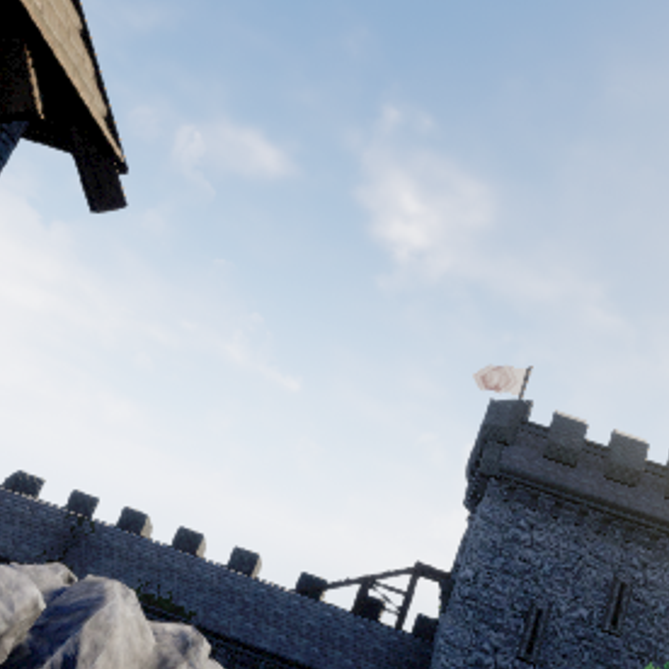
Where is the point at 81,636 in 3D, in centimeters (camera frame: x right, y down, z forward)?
(-242, 297, 778)

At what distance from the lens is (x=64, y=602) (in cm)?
859

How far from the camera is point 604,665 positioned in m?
28.4

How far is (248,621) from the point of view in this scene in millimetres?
33267

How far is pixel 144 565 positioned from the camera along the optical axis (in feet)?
113

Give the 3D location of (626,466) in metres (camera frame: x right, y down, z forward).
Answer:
(11.88, 5.37, 29.93)

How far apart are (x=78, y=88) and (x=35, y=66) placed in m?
0.33

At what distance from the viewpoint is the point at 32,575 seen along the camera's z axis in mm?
9518

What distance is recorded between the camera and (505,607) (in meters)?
29.5

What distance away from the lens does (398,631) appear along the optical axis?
107 ft

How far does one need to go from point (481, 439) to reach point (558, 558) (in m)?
6.23

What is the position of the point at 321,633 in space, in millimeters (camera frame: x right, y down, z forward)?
(-383, 12821, 32784)

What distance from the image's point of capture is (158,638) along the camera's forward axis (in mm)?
8715

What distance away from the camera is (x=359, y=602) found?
34.0m

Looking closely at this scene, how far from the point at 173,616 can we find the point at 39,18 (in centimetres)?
3148
